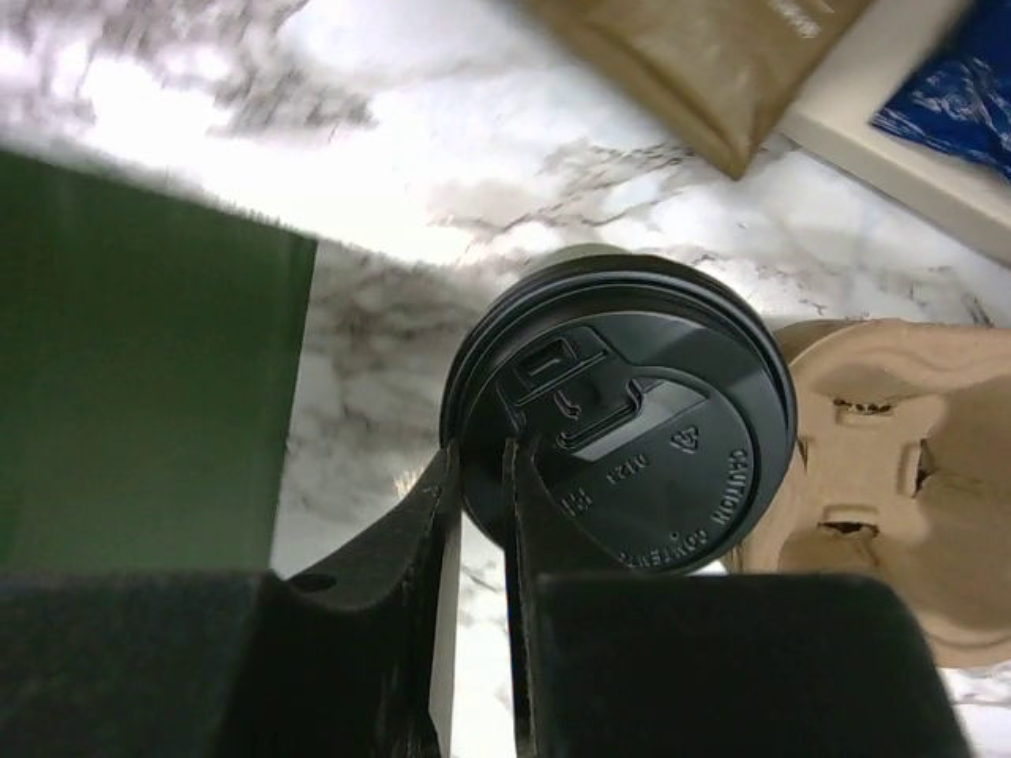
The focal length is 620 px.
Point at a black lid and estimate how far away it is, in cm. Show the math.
Position in the image: (648, 386)
Opposite edges: (448, 377), (794, 439)
Size in pixels = √((794 − 448)² + (439 − 377)²) = 352 px
Physical size ≈ 8.5 cm
Distance = focal length × physical size / size in pixels = 620 × 8.5 / 352 = 15.0 cm
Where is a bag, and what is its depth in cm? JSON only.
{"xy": [717, 67], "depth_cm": 19.4}
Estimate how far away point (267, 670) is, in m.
0.035
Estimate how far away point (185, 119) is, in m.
0.263
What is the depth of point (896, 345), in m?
0.175
